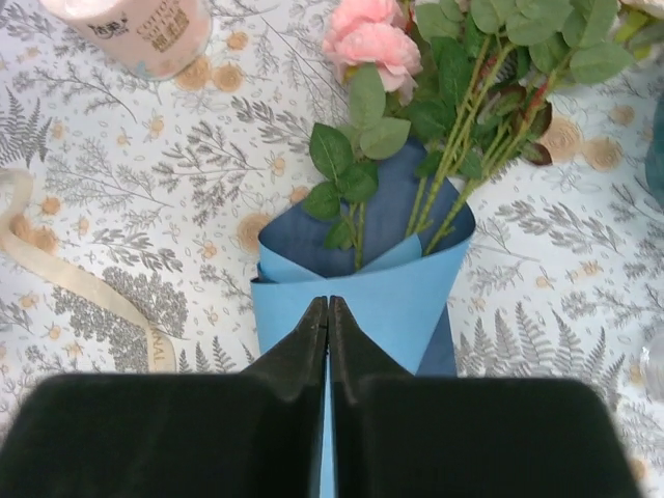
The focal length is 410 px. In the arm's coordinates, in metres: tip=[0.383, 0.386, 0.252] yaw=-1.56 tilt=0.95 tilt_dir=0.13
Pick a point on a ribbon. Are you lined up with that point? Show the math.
Ribbon: pixel (37, 261)
Where the gripper would land, going straight down: (363, 294)
Gap right in the image ≈ -0.358 m
Gap up in the image ≈ 0.027 m
Image right, in the arm's axes = (cos(yaw), sin(yaw)) = (cos(-1.56), sin(-1.56)) = (0.011, -1.000)
Image up, in the arm's axes = (-sin(yaw), cos(yaw)) = (1.000, 0.011)
Move = gap right * image right + gap up * image up = -0.358 * (0.011, -1.000) + 0.027 * (1.000, 0.011) = (0.023, 0.358) m
Goal = tip + move = (0.383, 0.386) + (0.023, 0.358) = (0.406, 0.744) m
Length of the move = sqrt(0.023^2 + 0.358^2) = 0.359 m
Lined up (within 0.02 m)? 0.359 >= 0.02, so no
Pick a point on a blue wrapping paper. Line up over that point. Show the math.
Blue wrapping paper: pixel (395, 296)
Where the gripper would land, going straight down: (363, 294)
Gap right in the image ≈ 0.022 m
Gap up in the image ≈ -0.001 m
Image right, in the arm's axes = (cos(yaw), sin(yaw)) = (cos(-1.56), sin(-1.56)) = (0.011, -1.000)
Image up, in the arm's axes = (-sin(yaw), cos(yaw)) = (1.000, 0.011)
Move = gap right * image right + gap up * image up = 0.022 * (0.011, -1.000) + (-0.001) * (1.000, 0.011) = (-0.001, -0.022) m
Goal = tip + move = (0.383, 0.386) + (-0.001, -0.022) = (0.382, 0.364) m
Length of the move = sqrt((-0.001)^2 + (-0.022)^2) = 0.022 m
Lined up before the move (within 0.02 m)? 0.022 >= 0.02, so no
